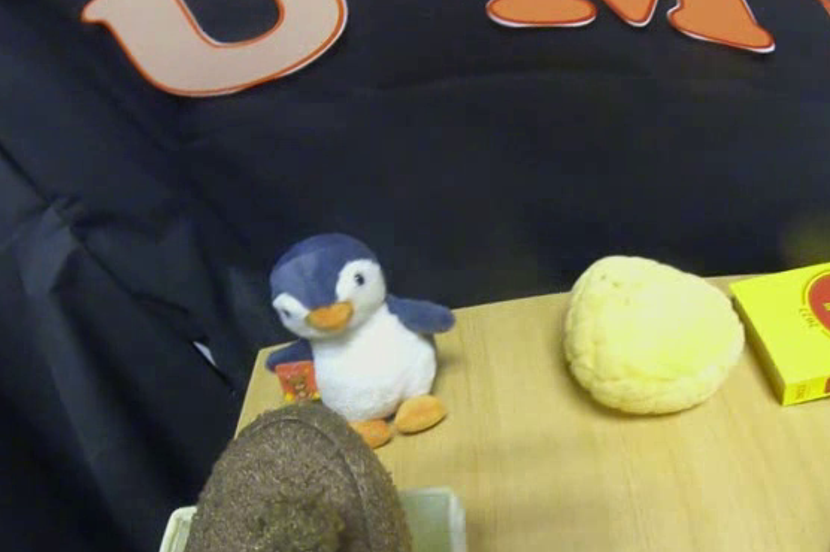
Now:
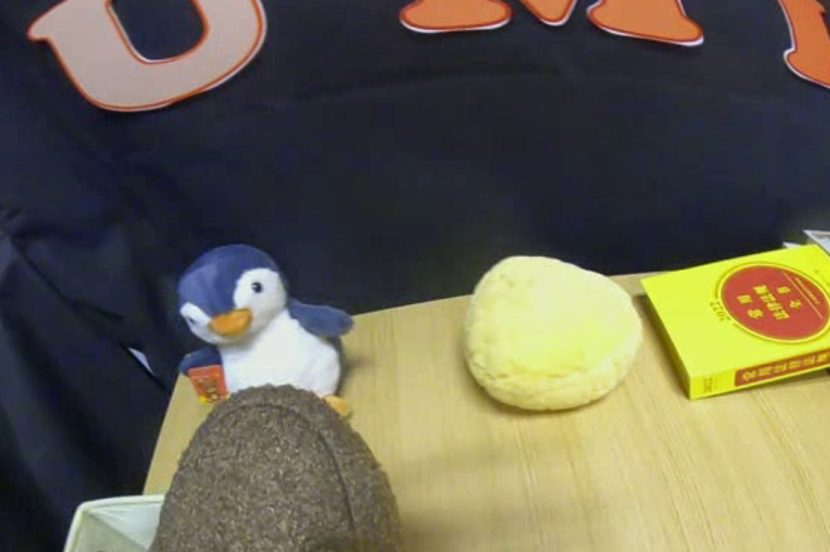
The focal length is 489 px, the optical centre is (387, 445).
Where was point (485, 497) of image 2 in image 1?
[591, 502]
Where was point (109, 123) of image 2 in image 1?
[174, 108]
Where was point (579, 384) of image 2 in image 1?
[687, 388]
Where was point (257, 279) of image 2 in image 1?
[359, 271]
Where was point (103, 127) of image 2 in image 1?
[167, 113]
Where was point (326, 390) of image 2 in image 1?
[422, 389]
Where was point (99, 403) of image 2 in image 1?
[164, 400]
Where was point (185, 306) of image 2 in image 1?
[279, 298]
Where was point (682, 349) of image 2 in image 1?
[776, 355]
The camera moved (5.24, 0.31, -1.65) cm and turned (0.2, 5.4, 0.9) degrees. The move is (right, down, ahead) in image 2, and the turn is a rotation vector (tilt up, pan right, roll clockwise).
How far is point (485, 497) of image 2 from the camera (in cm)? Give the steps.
Match in image 1: (591, 502)
Lens distortion: too large to triangulate
Depth by eye ≈ 43.2 cm
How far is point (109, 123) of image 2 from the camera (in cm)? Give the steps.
Match in image 1: (174, 108)
Lens distortion: too large to triangulate
Depth by eye ≈ 44.8 cm
